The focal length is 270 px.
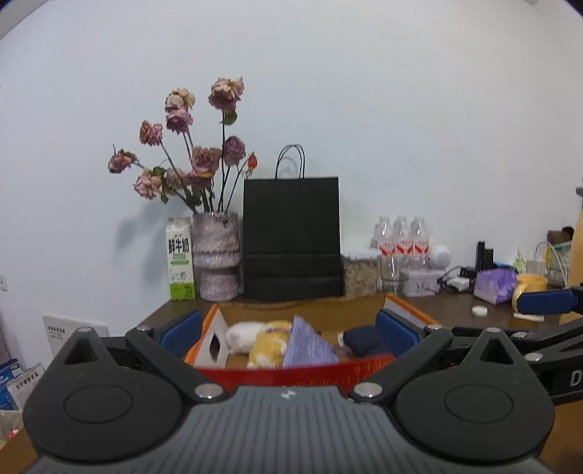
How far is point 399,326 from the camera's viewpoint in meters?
0.113

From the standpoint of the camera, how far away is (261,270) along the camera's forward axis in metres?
0.700

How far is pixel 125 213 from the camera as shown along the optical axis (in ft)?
2.588

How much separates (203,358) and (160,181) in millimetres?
461

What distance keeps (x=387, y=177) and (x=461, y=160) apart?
314 millimetres

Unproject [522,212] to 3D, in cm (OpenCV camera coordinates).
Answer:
(95.9, -13.0, 80.9)

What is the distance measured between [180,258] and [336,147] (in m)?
0.556

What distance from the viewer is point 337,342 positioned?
451mm

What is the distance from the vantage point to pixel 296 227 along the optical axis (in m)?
0.694

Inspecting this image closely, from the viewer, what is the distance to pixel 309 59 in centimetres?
74.7

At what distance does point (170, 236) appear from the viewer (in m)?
0.699

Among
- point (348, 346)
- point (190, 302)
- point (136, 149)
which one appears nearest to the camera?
point (348, 346)

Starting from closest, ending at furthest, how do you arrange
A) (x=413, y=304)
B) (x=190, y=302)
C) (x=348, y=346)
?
(x=348, y=346) → (x=413, y=304) → (x=190, y=302)

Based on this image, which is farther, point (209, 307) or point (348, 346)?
point (209, 307)

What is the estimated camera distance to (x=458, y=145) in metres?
0.782

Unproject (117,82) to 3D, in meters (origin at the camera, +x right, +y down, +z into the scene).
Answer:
(-0.645, -0.606, 0.735)

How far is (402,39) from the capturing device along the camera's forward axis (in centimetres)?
73.8

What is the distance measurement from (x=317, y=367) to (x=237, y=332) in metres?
0.185

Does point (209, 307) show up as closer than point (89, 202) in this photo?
Yes

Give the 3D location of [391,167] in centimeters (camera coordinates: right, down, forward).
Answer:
(32.1, -23.9, 78.9)

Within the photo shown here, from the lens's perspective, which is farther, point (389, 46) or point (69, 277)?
point (69, 277)

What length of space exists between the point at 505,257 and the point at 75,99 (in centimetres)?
184.2

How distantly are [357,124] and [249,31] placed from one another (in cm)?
51.2
